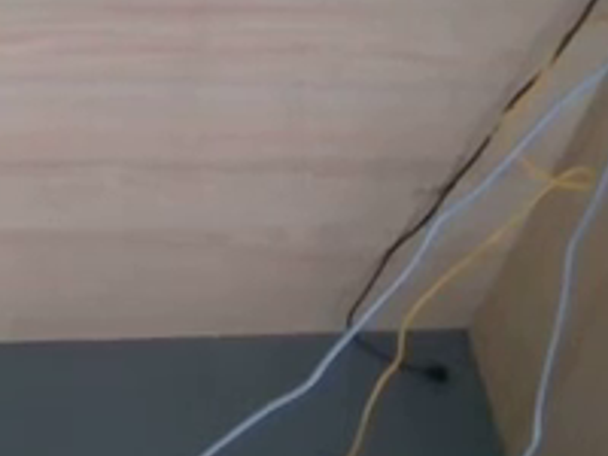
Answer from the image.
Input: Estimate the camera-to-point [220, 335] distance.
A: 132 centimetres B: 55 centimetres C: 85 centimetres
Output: A: 132 centimetres
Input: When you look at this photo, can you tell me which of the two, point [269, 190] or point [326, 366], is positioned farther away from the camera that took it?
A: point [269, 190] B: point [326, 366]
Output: B: point [326, 366]
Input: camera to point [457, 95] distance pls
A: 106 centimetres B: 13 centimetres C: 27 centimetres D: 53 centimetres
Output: A: 106 centimetres
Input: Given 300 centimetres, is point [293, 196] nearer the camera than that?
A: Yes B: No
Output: A: Yes
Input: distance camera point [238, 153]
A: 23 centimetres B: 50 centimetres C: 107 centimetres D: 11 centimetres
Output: C: 107 centimetres
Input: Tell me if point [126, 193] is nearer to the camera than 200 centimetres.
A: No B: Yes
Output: B: Yes
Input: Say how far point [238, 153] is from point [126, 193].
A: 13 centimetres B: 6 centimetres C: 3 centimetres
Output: A: 13 centimetres
